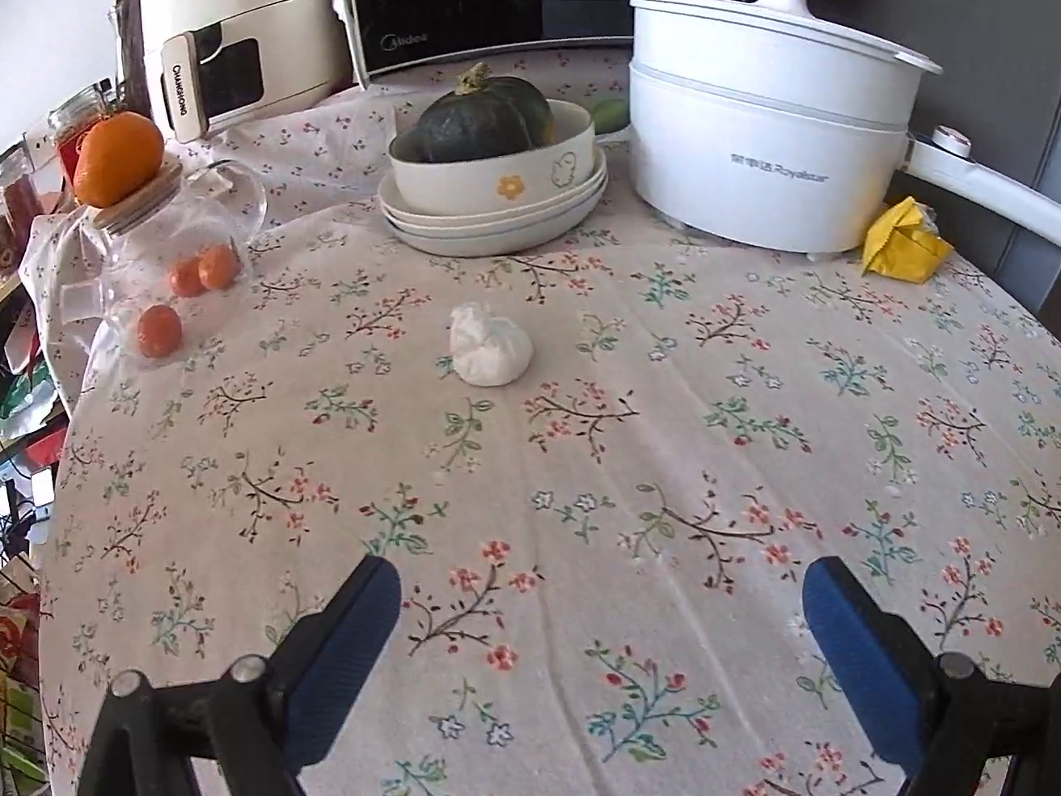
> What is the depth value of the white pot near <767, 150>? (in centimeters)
The white pot near <767, 150> sits about 26.5 cm away.
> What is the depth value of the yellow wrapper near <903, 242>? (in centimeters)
The yellow wrapper near <903, 242> sits about 30.2 cm away.
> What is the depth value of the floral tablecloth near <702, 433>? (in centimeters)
The floral tablecloth near <702, 433> sits about 23.3 cm away.
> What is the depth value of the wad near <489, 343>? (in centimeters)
The wad near <489, 343> sits about 23.1 cm away.
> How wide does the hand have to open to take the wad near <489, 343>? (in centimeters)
roughly 4.4 cm
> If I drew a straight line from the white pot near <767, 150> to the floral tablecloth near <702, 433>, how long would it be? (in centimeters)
About 18.7 cm, straight-line.
